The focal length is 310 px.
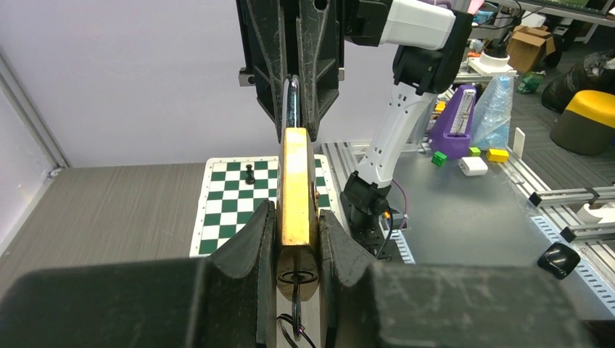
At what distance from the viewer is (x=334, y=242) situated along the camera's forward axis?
9.6cm

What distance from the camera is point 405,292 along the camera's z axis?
0.033 m

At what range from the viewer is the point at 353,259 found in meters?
0.083

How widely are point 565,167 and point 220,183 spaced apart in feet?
8.366

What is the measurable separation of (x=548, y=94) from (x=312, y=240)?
3.639m

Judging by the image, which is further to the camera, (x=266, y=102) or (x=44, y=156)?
(x=44, y=156)

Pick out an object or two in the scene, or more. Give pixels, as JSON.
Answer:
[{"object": "thin wire ring", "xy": [298, 279]}]

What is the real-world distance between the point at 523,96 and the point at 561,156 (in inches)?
39.67

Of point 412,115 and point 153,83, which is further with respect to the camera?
point 153,83

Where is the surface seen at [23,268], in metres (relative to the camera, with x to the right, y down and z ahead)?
(-0.560, 0.185, 0.612)

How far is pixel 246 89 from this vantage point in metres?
0.802

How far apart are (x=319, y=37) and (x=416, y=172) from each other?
769 millimetres

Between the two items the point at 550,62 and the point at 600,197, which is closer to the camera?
the point at 600,197

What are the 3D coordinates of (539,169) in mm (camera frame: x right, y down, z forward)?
(1661, -39, 2223)

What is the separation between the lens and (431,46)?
45.7 cm

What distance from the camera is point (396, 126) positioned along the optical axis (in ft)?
1.839

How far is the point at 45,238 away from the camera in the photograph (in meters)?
0.667

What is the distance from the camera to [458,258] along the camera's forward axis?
0.674 meters
